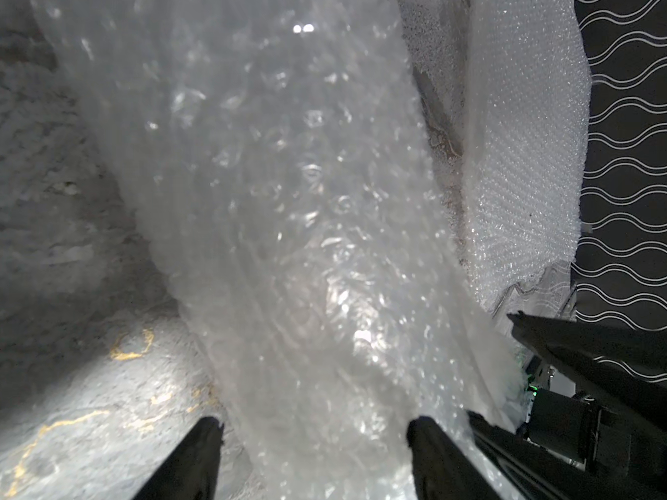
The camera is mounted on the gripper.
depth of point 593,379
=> 14.8 cm
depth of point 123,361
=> 11.5 cm
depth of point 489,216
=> 30.9 cm
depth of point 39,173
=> 9.6 cm
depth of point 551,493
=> 12.5 cm
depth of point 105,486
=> 11.4 cm
